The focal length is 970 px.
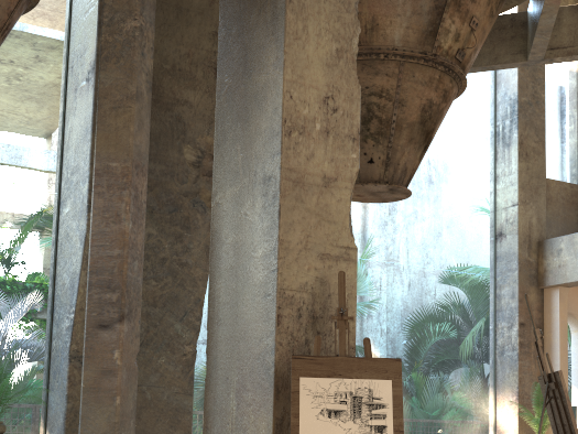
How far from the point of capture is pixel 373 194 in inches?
417

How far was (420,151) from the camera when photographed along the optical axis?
10422 mm

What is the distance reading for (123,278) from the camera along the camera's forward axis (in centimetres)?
731

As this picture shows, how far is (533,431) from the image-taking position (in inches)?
548

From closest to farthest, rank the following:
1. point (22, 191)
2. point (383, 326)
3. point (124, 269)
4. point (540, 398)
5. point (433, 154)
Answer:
1. point (124, 269)
2. point (540, 398)
3. point (22, 191)
4. point (383, 326)
5. point (433, 154)

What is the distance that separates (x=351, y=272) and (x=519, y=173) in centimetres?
865

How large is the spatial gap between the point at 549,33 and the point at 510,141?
3.72 metres

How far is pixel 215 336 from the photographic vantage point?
278 inches

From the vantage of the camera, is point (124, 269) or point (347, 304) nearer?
point (347, 304)

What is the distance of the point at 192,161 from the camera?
10.2 meters

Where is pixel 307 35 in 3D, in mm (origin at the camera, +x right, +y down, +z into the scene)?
(131, -1234, 6789)

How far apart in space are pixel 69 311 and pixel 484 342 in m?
48.1

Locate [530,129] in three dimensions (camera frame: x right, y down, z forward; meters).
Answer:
(3.69, -1.33, 14.92)

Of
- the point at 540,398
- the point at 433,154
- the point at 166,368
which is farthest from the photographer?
the point at 433,154

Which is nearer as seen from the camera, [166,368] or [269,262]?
[269,262]

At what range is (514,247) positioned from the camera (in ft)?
47.4

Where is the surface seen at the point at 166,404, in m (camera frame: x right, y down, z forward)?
(-1.26, 1.93, 9.84)

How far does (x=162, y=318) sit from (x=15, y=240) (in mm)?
39690

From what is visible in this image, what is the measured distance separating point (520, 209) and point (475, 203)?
151 feet

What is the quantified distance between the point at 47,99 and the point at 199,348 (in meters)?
14.9

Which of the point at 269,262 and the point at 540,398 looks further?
the point at 540,398

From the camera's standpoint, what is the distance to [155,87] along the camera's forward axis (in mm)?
10075

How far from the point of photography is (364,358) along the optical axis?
6006 millimetres
